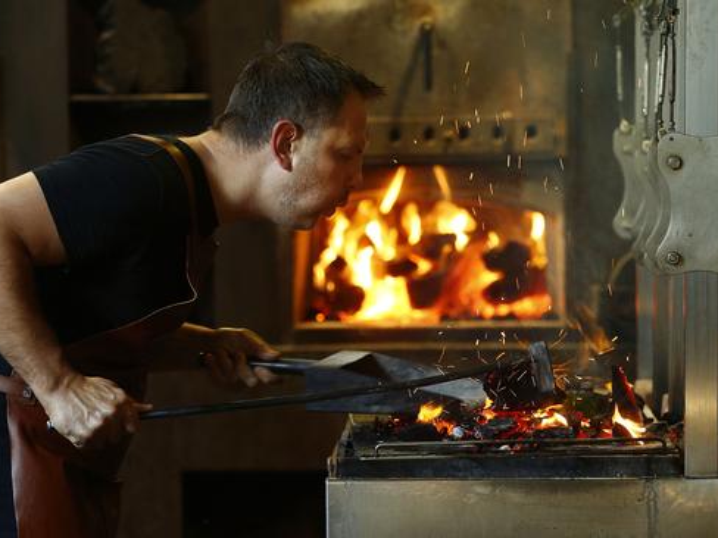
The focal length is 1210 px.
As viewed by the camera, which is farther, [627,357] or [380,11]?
[380,11]

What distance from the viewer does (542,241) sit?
5.68 metres

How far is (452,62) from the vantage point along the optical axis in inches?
217

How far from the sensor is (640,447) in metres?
2.96

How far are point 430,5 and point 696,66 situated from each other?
2.69 meters

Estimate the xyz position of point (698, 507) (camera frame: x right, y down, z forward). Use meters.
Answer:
(0.81, 0.57, 2.91)

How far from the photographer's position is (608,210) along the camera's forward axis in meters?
5.56

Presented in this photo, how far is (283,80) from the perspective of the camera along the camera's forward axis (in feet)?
9.97

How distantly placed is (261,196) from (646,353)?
1.74 metres

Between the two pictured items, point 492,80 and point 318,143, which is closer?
point 318,143

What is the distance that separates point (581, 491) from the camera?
9.52 feet

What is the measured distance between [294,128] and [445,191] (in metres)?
2.71

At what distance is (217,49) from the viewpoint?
550 centimetres

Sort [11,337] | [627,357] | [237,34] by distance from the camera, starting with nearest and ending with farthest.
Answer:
[11,337]
[627,357]
[237,34]

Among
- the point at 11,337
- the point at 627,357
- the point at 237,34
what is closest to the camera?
the point at 11,337

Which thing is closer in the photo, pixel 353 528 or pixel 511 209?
pixel 353 528

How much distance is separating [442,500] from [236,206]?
0.89 meters

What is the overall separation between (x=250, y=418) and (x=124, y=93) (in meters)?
1.63

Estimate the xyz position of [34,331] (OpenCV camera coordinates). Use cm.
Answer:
(-72, 14, 266)

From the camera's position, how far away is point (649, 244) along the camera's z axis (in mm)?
3016

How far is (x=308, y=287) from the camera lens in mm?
5739

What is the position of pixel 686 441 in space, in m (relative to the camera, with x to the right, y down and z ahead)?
(0.79, 0.42, 2.93)

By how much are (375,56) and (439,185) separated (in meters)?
0.67
